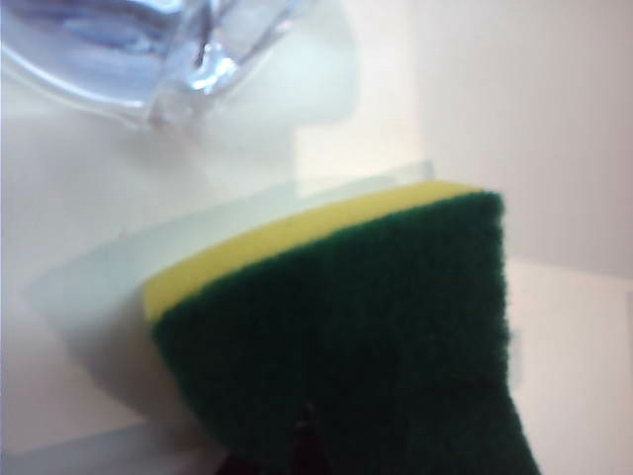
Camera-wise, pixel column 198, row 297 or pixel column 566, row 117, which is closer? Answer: Pixel column 198, row 297.
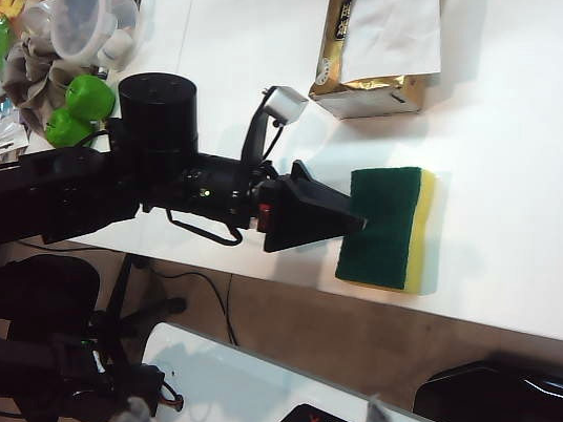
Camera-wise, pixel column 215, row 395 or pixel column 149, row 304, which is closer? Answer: Pixel column 215, row 395.
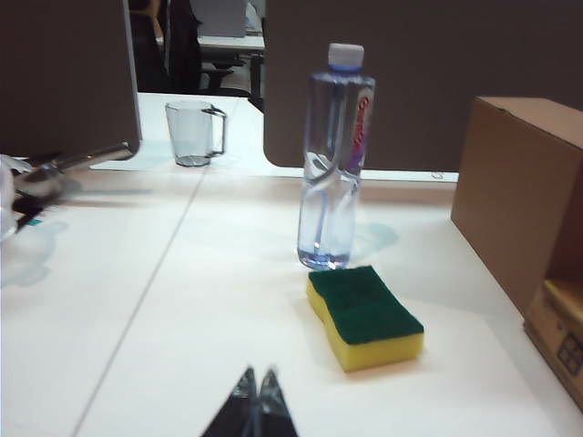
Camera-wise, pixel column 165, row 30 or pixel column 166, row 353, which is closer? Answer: Pixel column 166, row 353.
